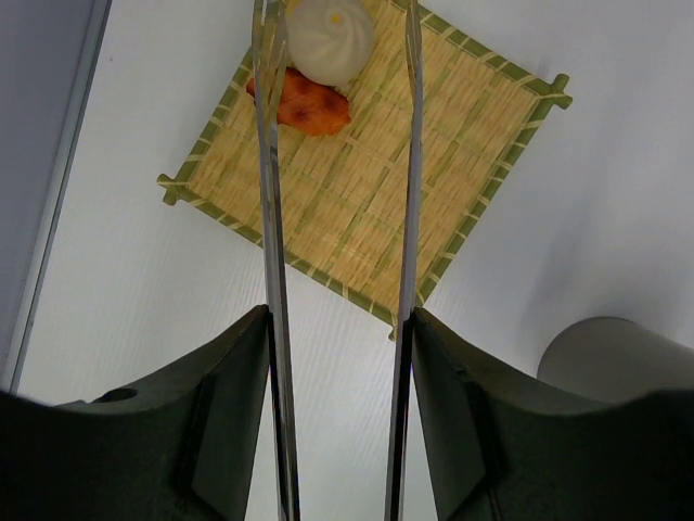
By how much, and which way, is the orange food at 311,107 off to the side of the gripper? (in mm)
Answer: 26 millimetres to the left
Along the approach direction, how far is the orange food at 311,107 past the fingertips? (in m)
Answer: around 0.195 metres
